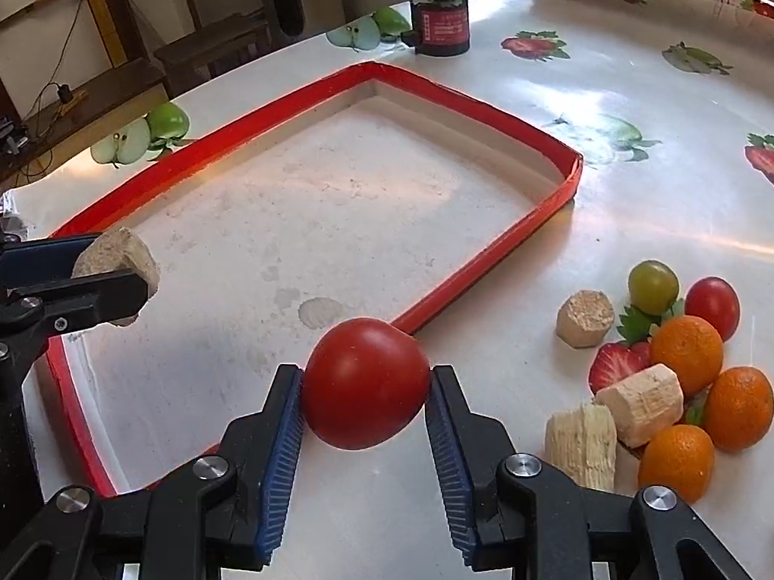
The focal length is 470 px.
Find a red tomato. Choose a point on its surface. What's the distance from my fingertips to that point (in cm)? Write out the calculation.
Where the fingertips would meet: pixel (365, 387), depth ~ 12.9 cm
Red tomato: pixel (369, 374), depth ~ 10.5 cm
Forward = object depth - fingertip depth = 10.5 - 12.9 = -2.4 cm
Right of the fingertips ~ 0.1 cm
Down from the fingertips ~ -1.0 cm
Distance = sqrt(forward**2 + right**2 + down**2) = sqrt((-2.4)**2 + 0.1**2 + (-1.0)**2) = 2.6 cm
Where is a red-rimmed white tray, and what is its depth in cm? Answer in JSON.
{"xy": [377, 189], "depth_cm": 29.1}
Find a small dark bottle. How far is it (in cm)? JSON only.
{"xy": [440, 11], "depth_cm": 39.2}
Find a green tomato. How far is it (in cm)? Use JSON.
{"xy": [651, 281], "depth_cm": 19.6}
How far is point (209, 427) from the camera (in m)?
0.20
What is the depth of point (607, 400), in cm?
16.8
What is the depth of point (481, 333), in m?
0.21
